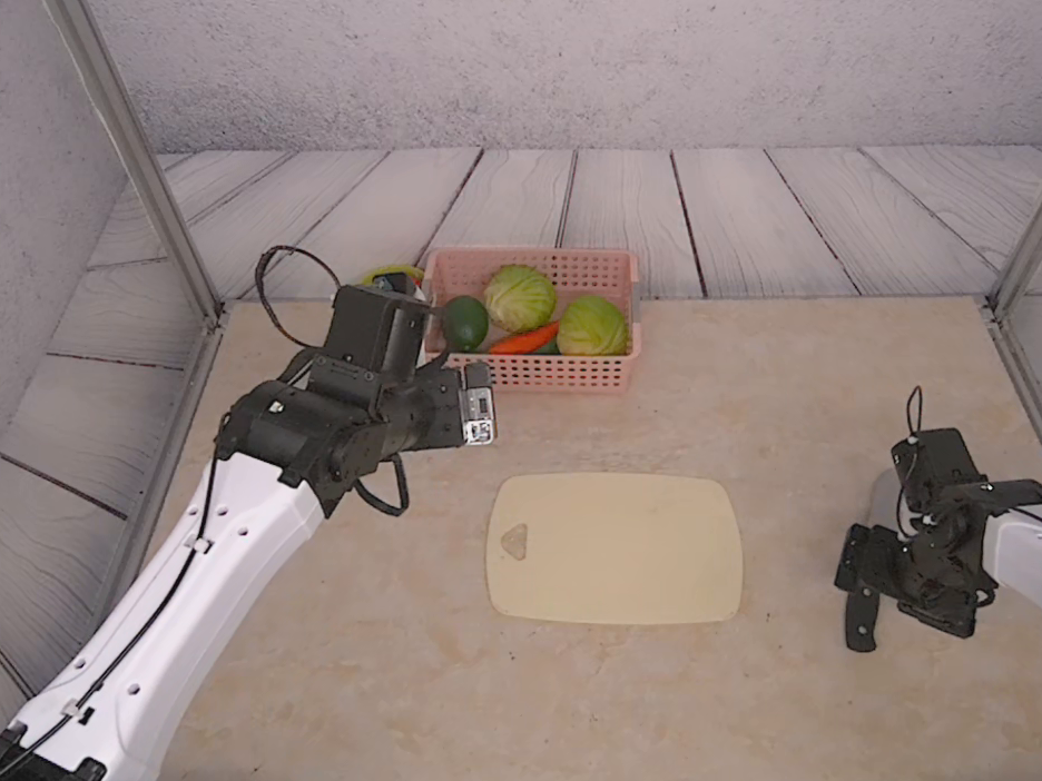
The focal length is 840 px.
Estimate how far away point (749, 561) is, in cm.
96.5
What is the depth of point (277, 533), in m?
0.482
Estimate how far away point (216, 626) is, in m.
0.457
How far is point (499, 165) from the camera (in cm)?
109.7
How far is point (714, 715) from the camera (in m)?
0.855
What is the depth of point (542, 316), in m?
1.155
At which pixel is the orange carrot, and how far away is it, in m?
(528, 340), 1.175 m
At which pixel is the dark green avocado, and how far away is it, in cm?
(461, 319), 116.8 cm
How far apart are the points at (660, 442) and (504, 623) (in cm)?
31.2
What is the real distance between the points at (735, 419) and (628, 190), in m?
0.336
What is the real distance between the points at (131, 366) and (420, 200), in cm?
42.7
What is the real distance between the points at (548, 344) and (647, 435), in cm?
18.7
